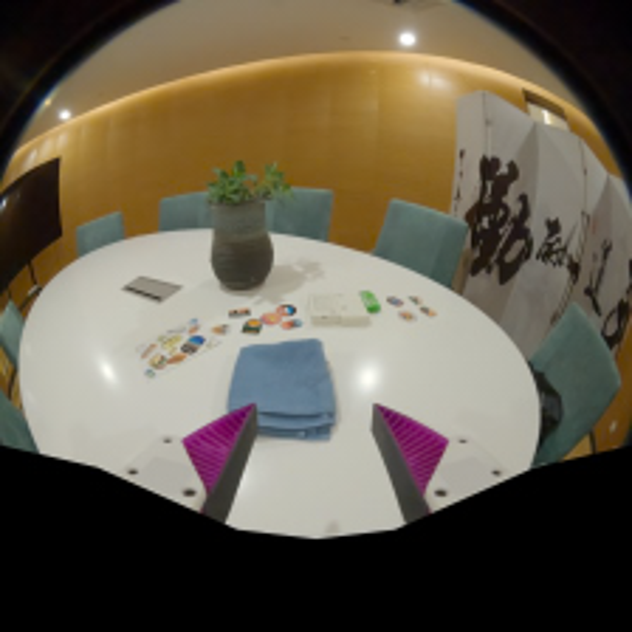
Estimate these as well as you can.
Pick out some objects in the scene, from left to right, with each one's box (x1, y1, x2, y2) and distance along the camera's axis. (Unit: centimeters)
1. gray notebook: [124, 276, 181, 302]; 76.7 cm
2. sticker sheet: [135, 319, 229, 378]; 53.4 cm
3. teal chair: [158, 192, 212, 231]; 157.0 cm
4. green leafy plant: [209, 161, 291, 206]; 55.3 cm
5. dark ceramic vase: [212, 200, 274, 291]; 66.9 cm
6. folded blue cloth: [229, 339, 336, 440]; 42.5 cm
7. teal chair: [265, 186, 333, 243]; 153.1 cm
8. green plastic object: [361, 291, 381, 313]; 70.9 cm
9. teal chair: [372, 200, 468, 288]; 120.2 cm

